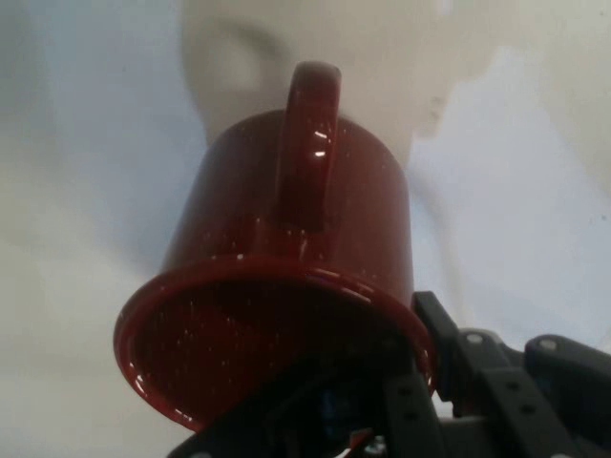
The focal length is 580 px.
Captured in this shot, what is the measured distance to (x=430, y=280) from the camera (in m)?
0.26

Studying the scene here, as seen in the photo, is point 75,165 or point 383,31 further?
point 75,165

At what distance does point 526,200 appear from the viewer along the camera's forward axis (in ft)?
0.77

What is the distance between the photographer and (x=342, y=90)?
21.6 cm

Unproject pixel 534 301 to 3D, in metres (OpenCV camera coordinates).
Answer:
(0.103, 0.033, 0.263)

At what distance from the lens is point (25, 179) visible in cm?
24.3

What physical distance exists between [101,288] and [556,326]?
213 mm

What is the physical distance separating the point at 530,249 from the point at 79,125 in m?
0.19

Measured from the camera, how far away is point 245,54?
0.21 meters

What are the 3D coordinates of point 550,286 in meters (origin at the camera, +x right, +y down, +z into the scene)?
(0.108, 0.026, 0.257)

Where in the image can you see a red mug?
[286,285]

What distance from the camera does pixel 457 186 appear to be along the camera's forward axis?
0.766 ft

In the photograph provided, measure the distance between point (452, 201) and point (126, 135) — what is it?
0.439 ft

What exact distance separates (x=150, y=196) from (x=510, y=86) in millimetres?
149

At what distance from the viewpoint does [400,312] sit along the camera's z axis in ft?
0.47

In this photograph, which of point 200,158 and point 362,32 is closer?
point 362,32

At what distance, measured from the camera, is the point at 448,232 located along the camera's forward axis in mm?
245

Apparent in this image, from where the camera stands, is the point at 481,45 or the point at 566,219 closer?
the point at 481,45
